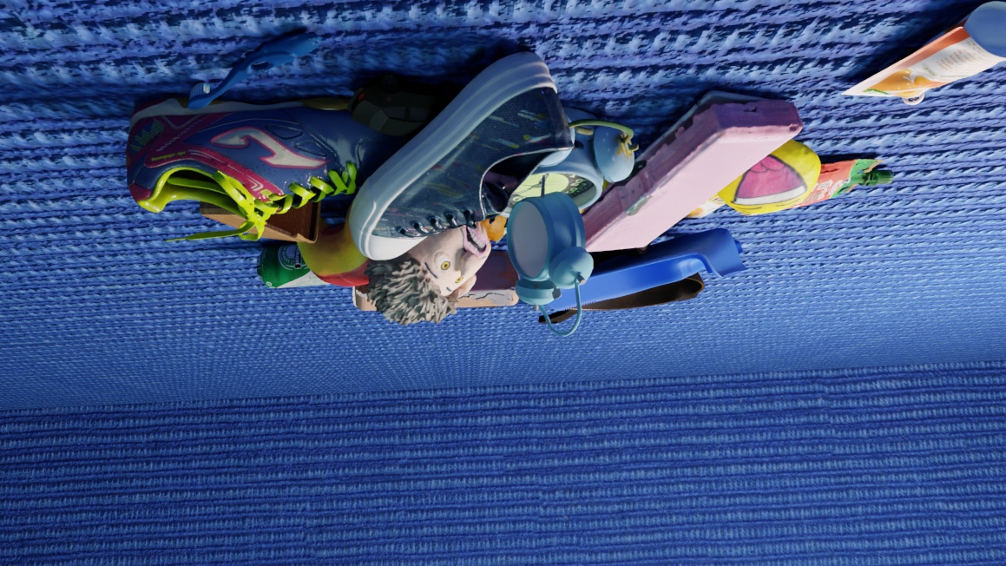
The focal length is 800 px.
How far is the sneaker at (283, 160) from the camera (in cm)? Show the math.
Edges: (128, 136), (406, 140)
Actual span across the line of sight ≈ 22.2 cm
Span in the image = √((406 - 128)² + (140 - 136)²) = 278 px
Depth = focal length × actual span / span in the image = 800 × 22.2 / 278 = 63.9 cm
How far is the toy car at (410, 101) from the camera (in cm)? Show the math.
Edges: (348, 108), (460, 86)
Actual span across the line of sight ≈ 8.5 cm
Span in the image = √((460 - 348)² + (108 - 86)²) = 114 px
Depth = focal length × actual span / span in the image = 800 × 8.5 / 114 = 59.6 cm
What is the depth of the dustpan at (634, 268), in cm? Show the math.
Edges: (547, 306), (743, 264)
Actual span across the line of sight ≈ 24.6 cm
Span in the image = √((743 - 547)² + (306 - 264)²) = 200 px
Depth = focal length × actual span / span in the image = 800 × 24.6 / 200 = 98.4 cm
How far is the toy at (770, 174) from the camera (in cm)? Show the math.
Edges: (738, 211), (815, 152)
Actual span across the line of sight ≈ 9.0 cm
Span in the image = √((815 - 738)² + (211 - 152)²) = 97 px
Depth = focal length × actual span / span in the image = 800 × 9.0 / 97 = 74.2 cm
